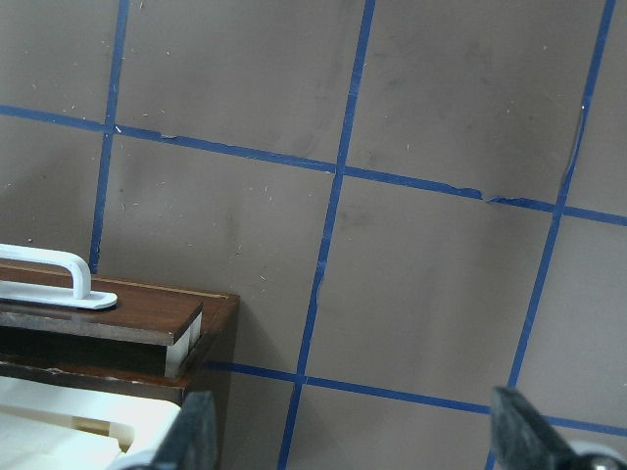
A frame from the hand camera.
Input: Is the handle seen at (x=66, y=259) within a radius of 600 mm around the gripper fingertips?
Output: Yes
